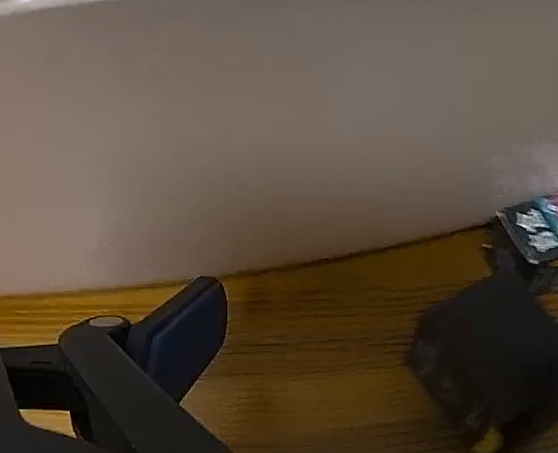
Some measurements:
From the viewpoint of this photo, pixel x=25, y=173 is 0.141 m away.
From the viewpoint of this photo, pixel x=550, y=84 is 0.148 m away.
From the viewpoint of this photo, pixel x=198, y=239 is 0.176 m away.
From the viewpoint of this photo, pixel x=475, y=33 is 0.127 m away.
